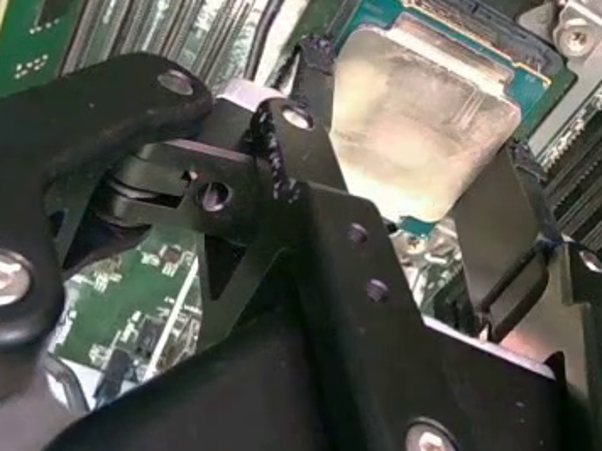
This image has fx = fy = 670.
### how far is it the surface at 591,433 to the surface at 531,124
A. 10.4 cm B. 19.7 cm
A. 10.4 cm

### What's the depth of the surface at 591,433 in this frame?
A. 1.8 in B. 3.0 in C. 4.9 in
B. 3.0 in

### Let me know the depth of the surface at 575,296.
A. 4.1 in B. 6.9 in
A. 4.1 in

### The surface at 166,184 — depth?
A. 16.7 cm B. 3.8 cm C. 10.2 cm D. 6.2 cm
C. 10.2 cm

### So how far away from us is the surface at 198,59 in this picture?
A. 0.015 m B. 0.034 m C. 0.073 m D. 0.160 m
D. 0.160 m

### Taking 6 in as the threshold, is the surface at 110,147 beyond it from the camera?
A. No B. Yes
A. No

